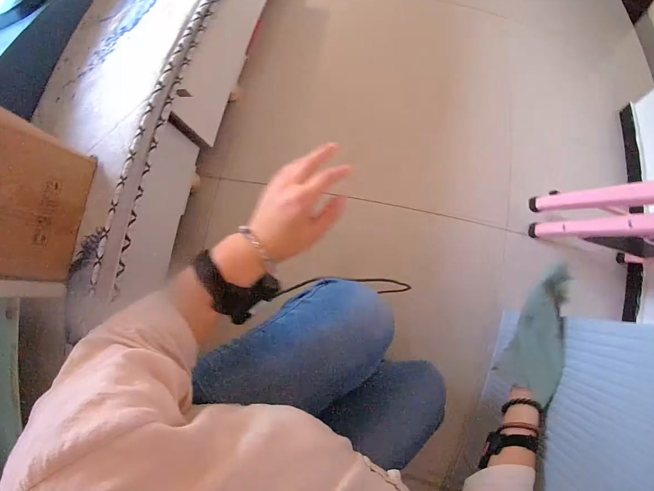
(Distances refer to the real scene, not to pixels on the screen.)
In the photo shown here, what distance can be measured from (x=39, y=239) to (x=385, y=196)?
0.824 metres

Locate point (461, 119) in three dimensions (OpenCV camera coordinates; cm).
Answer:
(37.8, -35.0, 86.1)

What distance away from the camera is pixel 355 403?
1.615 ft

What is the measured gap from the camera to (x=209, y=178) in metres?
0.831

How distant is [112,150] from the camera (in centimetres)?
47.9

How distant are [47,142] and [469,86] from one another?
3.297ft

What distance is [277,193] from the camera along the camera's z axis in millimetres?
361

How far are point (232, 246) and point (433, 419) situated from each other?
44.7 cm

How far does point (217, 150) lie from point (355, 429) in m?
0.723

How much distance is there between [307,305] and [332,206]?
0.567ft

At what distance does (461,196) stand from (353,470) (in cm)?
76.7

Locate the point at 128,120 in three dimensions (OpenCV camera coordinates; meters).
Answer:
(-0.331, -0.217, 0.484)

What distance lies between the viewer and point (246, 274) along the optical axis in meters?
0.346

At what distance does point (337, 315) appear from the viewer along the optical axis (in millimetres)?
496

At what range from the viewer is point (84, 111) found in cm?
49.8

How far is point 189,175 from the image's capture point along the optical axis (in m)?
0.818

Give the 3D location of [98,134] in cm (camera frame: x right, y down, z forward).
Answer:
(-40.9, -20.9, 49.9)

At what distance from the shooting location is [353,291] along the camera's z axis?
51.3 cm
